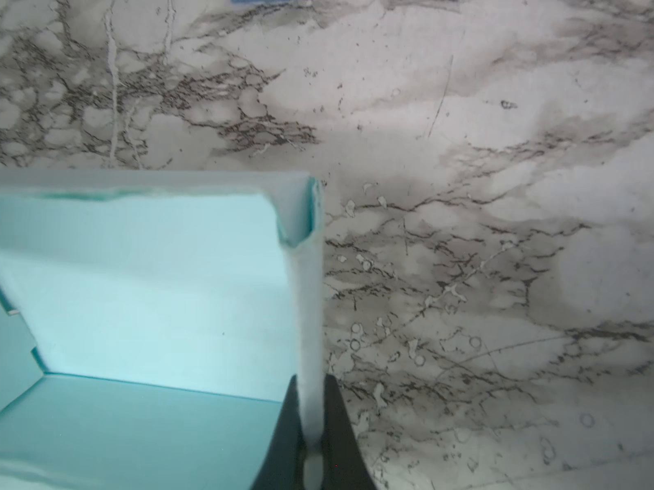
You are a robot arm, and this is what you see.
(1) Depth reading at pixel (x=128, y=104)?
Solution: 19.4 cm.
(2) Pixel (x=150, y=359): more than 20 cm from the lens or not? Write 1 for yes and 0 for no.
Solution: 0
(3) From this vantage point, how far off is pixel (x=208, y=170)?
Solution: 17.7 cm.
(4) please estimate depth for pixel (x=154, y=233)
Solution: 10.6 cm.
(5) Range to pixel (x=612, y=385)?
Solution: 13.4 cm.
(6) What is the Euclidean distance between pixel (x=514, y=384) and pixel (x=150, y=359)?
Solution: 17.3 cm.
